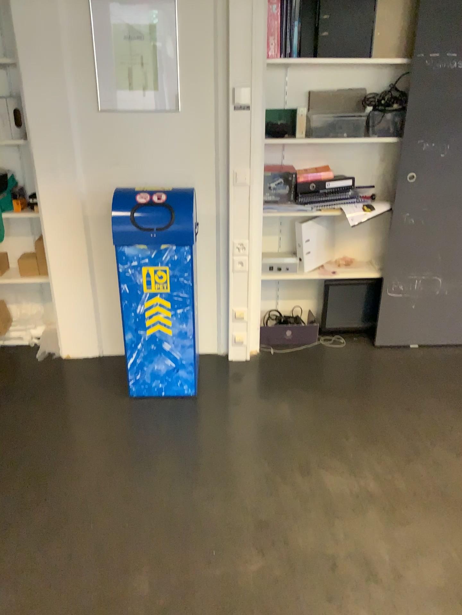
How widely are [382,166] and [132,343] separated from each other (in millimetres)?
1822

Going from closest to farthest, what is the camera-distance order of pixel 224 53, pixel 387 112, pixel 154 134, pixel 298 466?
1. pixel 298 466
2. pixel 224 53
3. pixel 154 134
4. pixel 387 112

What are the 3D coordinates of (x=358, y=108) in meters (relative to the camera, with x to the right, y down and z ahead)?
(0.74, -1.11, 2.94)

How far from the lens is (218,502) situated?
205 cm

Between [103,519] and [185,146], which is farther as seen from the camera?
[185,146]

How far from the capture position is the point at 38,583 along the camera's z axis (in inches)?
67.0

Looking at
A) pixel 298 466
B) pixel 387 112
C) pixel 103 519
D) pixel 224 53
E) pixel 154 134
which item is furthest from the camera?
pixel 387 112

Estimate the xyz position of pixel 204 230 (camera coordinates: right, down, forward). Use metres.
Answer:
(-0.14, -0.40, 2.89)

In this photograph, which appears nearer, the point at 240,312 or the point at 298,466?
the point at 298,466

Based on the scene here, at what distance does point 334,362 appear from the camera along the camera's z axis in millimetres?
3094

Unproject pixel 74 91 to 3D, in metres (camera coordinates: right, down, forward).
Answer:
(-0.78, -1.05, 2.57)

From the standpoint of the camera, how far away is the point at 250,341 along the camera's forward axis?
3.08 m

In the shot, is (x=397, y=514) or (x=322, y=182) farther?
(x=322, y=182)

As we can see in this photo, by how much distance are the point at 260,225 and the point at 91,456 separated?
171cm

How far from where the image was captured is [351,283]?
3.30 meters

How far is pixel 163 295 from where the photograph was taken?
249cm

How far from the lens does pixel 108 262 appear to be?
2.94m

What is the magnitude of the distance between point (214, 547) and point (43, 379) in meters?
1.52

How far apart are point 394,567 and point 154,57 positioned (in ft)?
7.99

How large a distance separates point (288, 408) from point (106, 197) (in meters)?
1.49

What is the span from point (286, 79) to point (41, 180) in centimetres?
147

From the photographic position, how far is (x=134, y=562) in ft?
5.86

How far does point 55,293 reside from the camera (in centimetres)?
296
